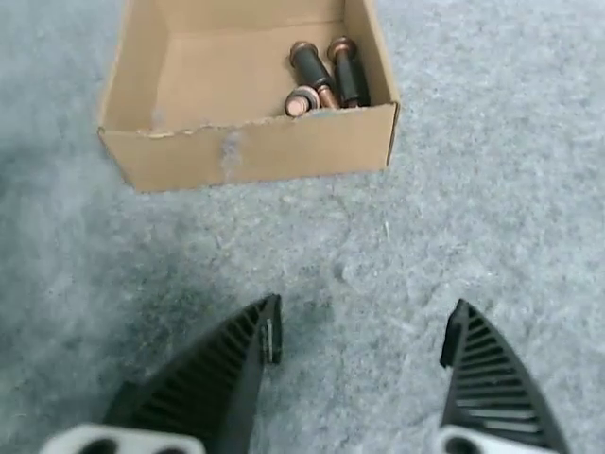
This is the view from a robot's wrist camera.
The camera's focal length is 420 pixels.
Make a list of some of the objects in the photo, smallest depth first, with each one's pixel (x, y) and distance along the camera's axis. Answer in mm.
1. black copper cylinder: [302, 99], 210 mm
2. black copper cylinder: [349, 76], 272 mm
3. black copper cylinder: [303, 57], 280 mm
4. brown cardboard box: [196, 91], 293 mm

